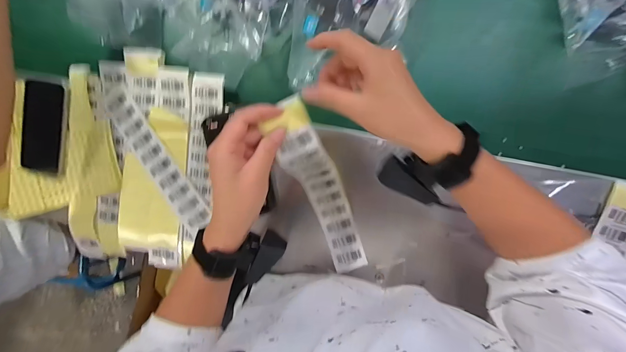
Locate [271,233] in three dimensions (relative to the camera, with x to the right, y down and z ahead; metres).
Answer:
(-0.049, 0.068, 0.360)

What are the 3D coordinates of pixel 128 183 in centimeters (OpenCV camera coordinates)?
(-29.6, 1.3, 48.8)

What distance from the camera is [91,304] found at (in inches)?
51.73

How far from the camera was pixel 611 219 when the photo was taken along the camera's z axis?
417mm

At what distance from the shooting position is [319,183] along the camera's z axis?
0.431 m

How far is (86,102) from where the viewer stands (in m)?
0.498

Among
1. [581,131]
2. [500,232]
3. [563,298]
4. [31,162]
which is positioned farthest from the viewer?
[31,162]

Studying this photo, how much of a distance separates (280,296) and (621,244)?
471mm

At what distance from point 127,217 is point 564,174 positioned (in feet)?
2.214

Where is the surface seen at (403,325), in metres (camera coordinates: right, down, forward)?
(0.086, 0.142, 0.289)

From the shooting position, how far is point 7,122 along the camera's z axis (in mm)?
395

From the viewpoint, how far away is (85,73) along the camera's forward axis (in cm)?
49.3

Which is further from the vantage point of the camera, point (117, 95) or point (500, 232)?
point (117, 95)

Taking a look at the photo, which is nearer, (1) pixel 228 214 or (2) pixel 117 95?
(1) pixel 228 214

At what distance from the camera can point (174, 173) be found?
1.601 feet

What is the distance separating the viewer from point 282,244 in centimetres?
35.6

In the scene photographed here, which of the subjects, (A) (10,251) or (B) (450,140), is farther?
(A) (10,251)

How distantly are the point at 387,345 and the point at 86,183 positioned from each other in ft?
1.728

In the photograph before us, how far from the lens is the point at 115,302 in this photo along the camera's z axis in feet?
4.355

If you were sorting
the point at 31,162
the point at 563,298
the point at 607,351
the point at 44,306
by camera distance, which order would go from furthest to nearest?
1. the point at 44,306
2. the point at 31,162
3. the point at 563,298
4. the point at 607,351

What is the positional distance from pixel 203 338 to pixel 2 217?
19.05 inches

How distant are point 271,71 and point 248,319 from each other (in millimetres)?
369

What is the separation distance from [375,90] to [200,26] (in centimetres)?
34.2
